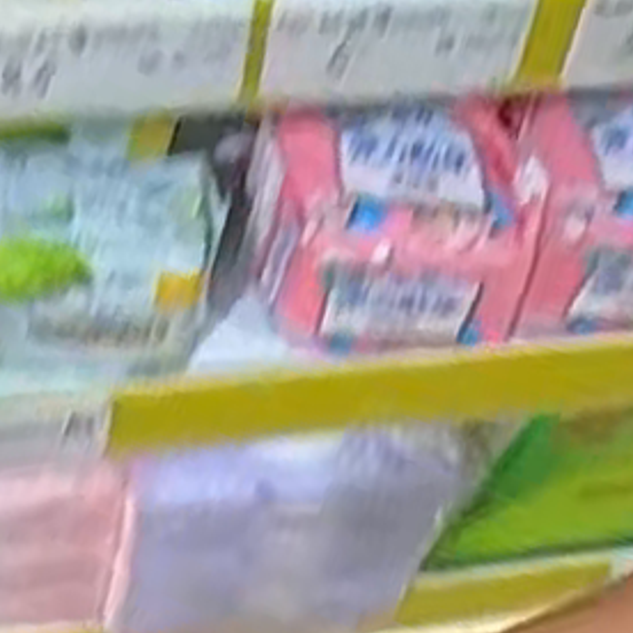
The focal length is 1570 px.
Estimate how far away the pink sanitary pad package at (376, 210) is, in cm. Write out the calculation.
Endpoints: (250, 225), (538, 225)
Real span ≈ 12.8 cm
Apparent span = 538 − 250 = 288 px
Distance from the camera = focal length × real span ÷ apparent span = 1570 × 12.8 ÷ 288 = 69.8 cm
